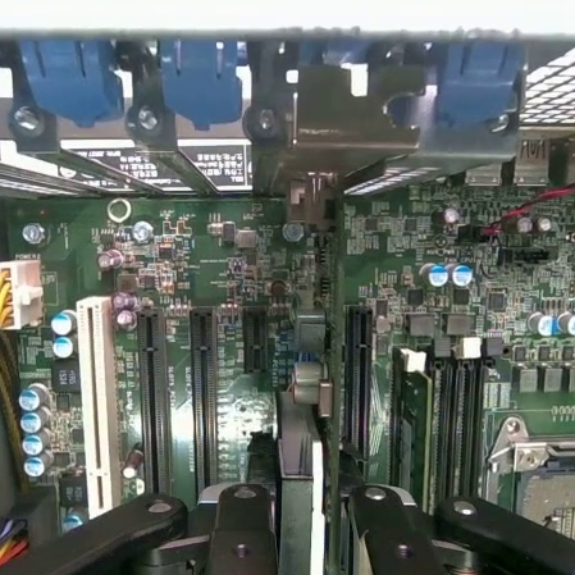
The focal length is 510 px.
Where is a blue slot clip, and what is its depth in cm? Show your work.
Pixel: (73, 74)
Edges: (30, 86), (116, 77)
Span in the image = √((116 − 30)² + (86 − 77)²) = 86 px
Physical span ≈ 1.2 cm
Distance = focal length × physical span ÷ span in the image = 510 × 1.2 ÷ 86 = 7.1 cm
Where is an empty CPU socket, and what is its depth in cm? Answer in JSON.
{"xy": [567, 479], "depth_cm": 21.3}
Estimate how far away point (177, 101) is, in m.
0.076
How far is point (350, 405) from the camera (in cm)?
20.1
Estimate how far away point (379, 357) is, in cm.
20.5
